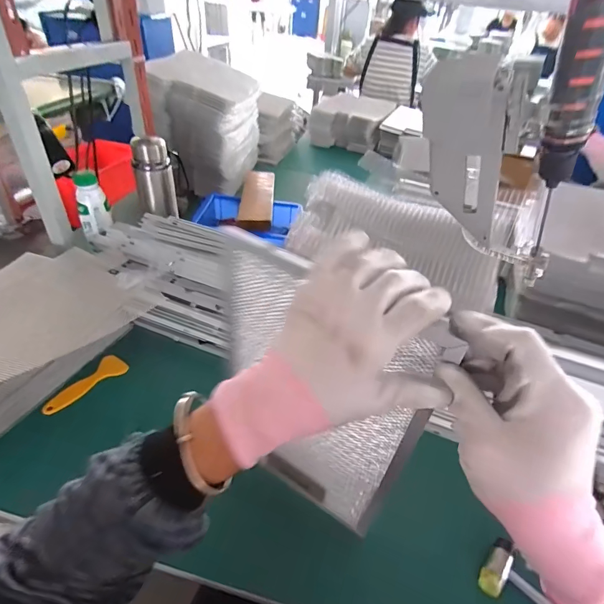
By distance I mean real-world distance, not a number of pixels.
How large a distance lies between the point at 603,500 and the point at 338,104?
1.643 metres

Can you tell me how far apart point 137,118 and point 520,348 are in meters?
1.042

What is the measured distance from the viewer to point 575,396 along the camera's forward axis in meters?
0.190

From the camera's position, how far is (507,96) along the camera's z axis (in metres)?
0.313

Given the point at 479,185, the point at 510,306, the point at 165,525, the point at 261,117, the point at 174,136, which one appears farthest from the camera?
the point at 261,117

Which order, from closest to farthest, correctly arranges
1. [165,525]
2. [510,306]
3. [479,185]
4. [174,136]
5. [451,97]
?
1. [165,525]
2. [451,97]
3. [479,185]
4. [510,306]
5. [174,136]

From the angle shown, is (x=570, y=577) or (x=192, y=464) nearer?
(x=570, y=577)

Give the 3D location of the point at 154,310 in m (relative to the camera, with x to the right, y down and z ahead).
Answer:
(-0.257, 0.015, 0.670)

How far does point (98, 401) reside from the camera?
63.4 centimetres

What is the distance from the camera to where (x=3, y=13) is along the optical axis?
56.9 cm

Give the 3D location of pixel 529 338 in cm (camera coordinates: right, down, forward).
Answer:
(12.1, 1.9, 20.6)

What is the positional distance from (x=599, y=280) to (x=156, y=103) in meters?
1.112

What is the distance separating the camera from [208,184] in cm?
116.2

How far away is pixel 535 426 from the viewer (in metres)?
0.194

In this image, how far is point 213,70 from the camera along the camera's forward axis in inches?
48.77

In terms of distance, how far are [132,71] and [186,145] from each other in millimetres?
243

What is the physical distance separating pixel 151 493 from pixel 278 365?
0.114m

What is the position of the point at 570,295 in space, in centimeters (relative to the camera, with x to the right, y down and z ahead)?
(52.6, -1.3, 75.7)

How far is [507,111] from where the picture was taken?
1.057 ft

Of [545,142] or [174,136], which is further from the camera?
[174,136]

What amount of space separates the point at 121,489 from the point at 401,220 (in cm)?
61.9

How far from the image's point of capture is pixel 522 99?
317 millimetres

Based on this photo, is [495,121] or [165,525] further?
[495,121]
